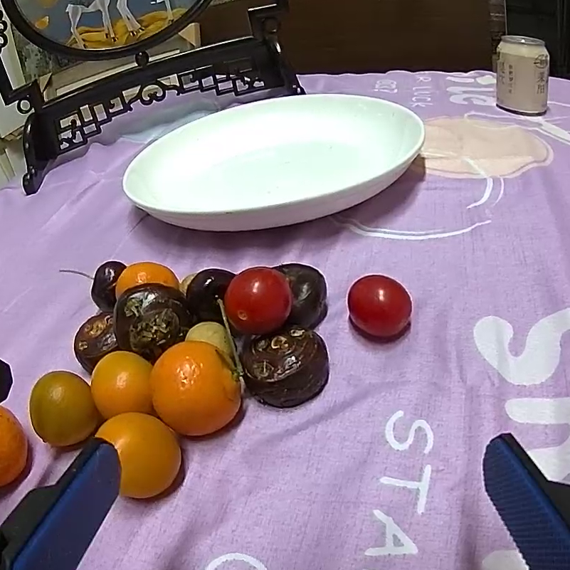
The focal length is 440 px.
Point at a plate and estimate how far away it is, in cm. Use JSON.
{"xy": [288, 160], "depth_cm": 37.7}
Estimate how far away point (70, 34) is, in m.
0.42
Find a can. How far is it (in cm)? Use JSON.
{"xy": [521, 57], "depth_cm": 38.5}
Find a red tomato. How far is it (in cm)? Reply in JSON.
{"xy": [379, 304], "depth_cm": 20.4}
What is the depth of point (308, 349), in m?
0.19
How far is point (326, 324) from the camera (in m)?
0.23
